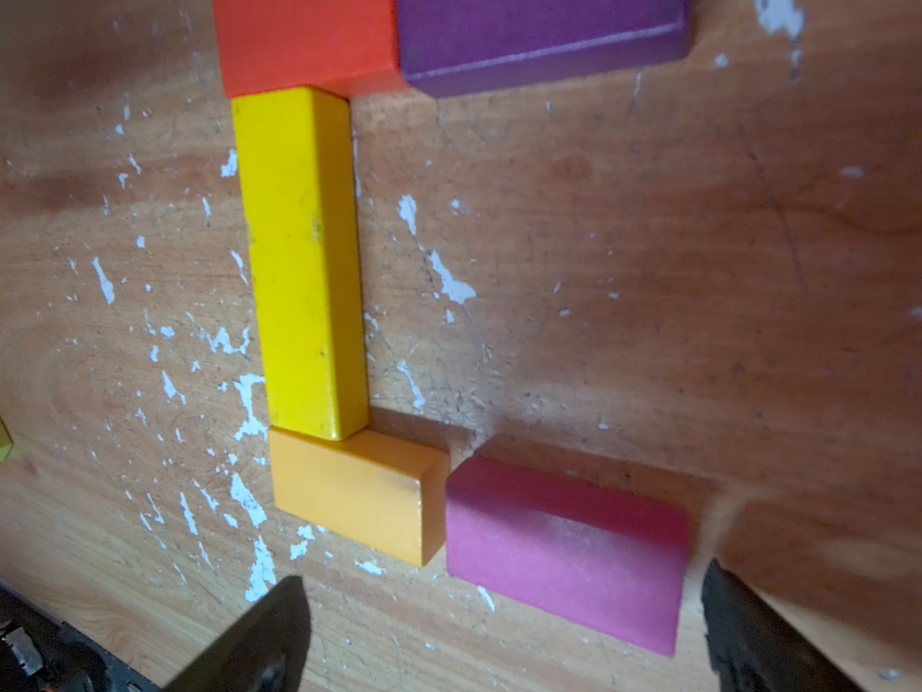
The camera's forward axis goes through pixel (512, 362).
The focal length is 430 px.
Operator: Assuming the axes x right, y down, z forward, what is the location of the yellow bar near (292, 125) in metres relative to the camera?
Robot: (-0.056, -0.055, 0.111)
